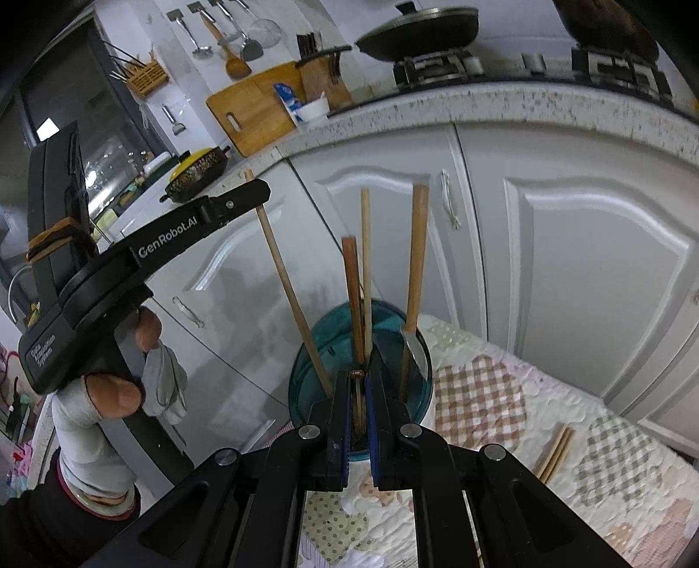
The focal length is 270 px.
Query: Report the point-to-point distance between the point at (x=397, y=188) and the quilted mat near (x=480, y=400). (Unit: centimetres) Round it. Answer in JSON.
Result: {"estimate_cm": 38}
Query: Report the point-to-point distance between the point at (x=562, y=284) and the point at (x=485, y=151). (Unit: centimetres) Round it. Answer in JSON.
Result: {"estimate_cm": 24}
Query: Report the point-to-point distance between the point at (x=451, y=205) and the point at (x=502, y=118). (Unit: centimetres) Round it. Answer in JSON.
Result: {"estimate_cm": 19}
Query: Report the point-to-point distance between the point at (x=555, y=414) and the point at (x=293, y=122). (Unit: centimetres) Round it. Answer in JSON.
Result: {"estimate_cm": 106}
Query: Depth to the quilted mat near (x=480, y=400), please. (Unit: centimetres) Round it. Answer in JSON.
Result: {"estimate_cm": 25}
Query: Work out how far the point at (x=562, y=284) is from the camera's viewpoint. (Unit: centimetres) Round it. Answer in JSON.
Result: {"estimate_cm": 34}
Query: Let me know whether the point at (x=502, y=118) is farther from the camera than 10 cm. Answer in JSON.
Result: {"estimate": true}
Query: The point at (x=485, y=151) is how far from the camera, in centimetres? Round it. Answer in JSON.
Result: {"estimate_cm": 28}
